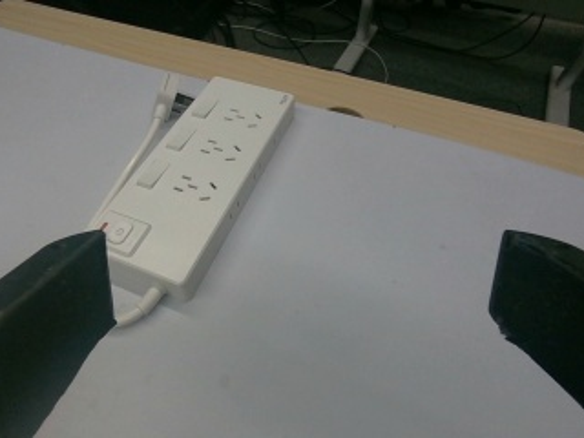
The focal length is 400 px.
For my lab report, what is the width of the power strip seen at 205,172 in centimeters? -> 9.1 cm
Depth to the power strip seen at 205,172, please. In centimeters, please. -> 31.4 cm
